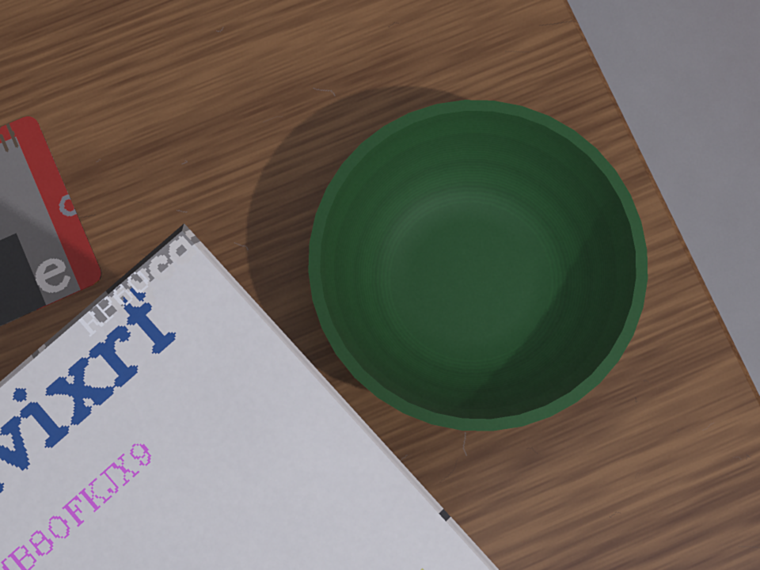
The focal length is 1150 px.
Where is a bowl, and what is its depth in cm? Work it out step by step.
Position in the image: (478, 265)
Edges: (309, 260), (647, 270)
Size in pixels = √((647 − 309)² + (270 − 260)²) = 338 px
Actual size ≈ 8.6 cm
Depth = focal length × actual size ÷ size in pixels = 1150 × 8.6 ÷ 338 = 29.3 cm
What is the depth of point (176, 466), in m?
0.130
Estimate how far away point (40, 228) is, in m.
0.324
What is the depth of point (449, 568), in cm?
12.8
